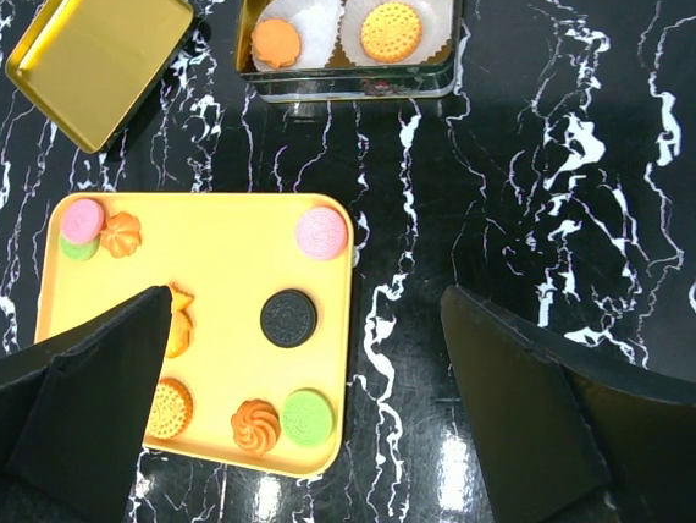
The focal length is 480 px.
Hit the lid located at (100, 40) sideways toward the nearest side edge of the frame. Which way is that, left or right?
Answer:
left
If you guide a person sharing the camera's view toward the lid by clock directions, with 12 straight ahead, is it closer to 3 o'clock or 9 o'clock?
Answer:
9 o'clock
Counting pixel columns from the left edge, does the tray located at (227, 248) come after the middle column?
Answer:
no
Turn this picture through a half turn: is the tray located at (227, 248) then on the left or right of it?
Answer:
right
